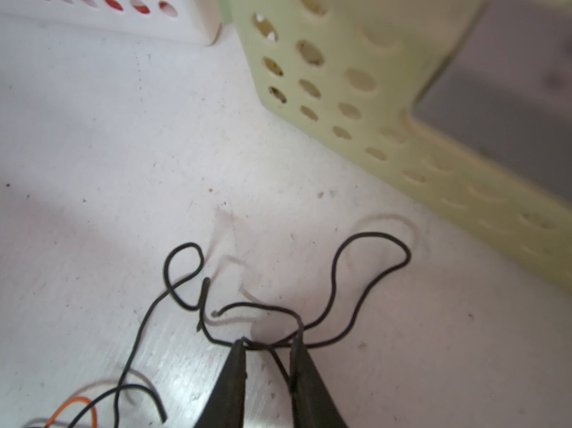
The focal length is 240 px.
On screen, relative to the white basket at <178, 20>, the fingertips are lower.
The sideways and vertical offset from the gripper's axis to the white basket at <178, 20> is 0.04 meters left and 0.11 meters up.
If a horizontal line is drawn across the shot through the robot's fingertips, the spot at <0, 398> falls below it.
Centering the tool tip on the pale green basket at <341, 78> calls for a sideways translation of 0.02 meters right.
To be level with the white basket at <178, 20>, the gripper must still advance 0.08 meters.
